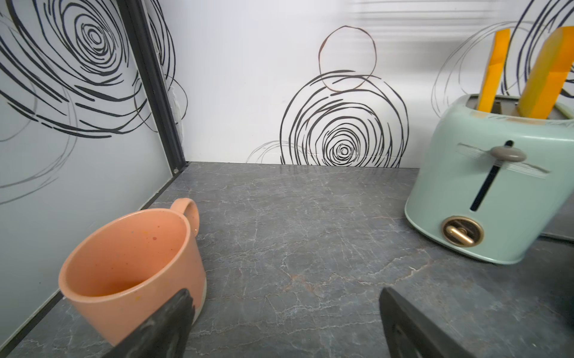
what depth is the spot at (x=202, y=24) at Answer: About 39.1cm
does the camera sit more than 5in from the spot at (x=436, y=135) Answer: Yes
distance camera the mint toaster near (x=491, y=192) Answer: About 21.1cm
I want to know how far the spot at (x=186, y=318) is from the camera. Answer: About 8.9cm
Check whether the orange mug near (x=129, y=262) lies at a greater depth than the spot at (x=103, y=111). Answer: No
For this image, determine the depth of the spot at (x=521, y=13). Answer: About 36.4cm
